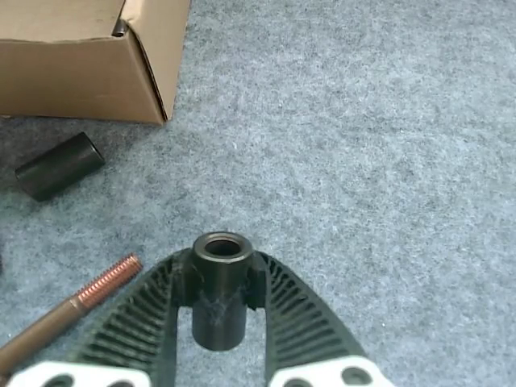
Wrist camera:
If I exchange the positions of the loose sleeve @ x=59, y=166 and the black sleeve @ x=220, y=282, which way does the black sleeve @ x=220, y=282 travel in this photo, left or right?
left
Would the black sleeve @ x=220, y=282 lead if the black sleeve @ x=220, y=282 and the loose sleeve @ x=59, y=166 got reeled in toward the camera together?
yes
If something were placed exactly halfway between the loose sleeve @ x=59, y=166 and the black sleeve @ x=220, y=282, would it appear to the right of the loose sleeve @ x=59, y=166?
yes
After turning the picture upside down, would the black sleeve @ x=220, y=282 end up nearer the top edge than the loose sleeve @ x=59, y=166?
yes
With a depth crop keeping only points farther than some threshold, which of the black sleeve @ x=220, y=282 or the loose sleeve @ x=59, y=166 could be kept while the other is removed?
the loose sleeve
